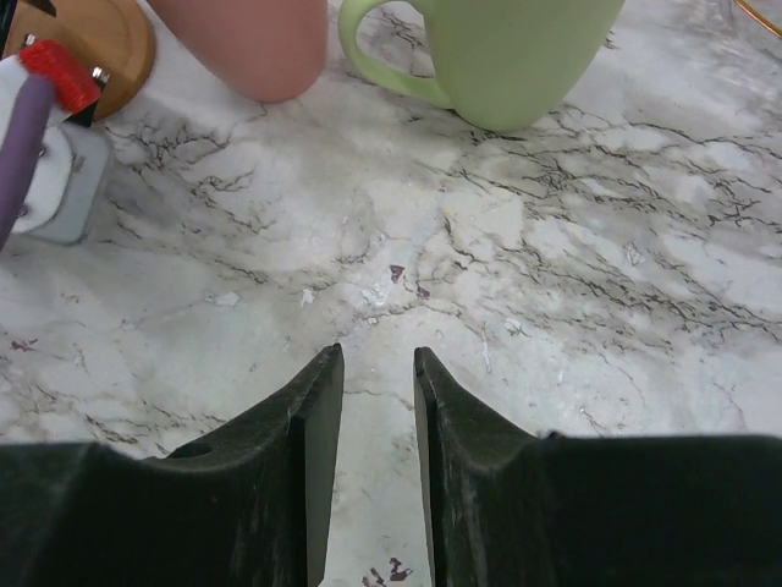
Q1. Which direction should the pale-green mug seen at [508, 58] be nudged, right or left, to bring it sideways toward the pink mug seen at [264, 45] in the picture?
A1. left

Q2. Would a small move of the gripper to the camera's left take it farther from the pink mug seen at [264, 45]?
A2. no

